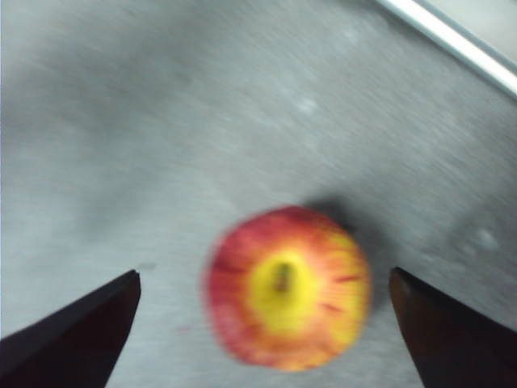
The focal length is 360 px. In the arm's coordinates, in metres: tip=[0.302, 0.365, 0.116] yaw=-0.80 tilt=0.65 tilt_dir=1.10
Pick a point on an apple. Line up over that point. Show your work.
Apple: pixel (286, 287)
Where the gripper would land: (279, 280)
Error right in the picture: about 0.003 m
Error up in the picture: about -0.003 m
Picture right, in the arm's axes = (cos(yaw), sin(yaw)) = (cos(-0.80), sin(-0.80)) = (0.697, -0.717)
Picture up, in the arm's axes = (-sin(yaw), cos(yaw)) = (0.717, 0.697)
Move = error right * picture right + error up * picture up = 0.003 * (0.697, -0.717) + (-0.003) * (0.717, 0.697) = (0.000, -0.004) m
New position = tip + move = (0.302, 0.365) + (0.000, -0.004) = (0.302, 0.361) m
Distance to move = sqrt(0.000^2 + (-0.004)^2) = 0.004 m
Lined up before the move (within 0.02 m)? 0.004 < 0.02, so yes
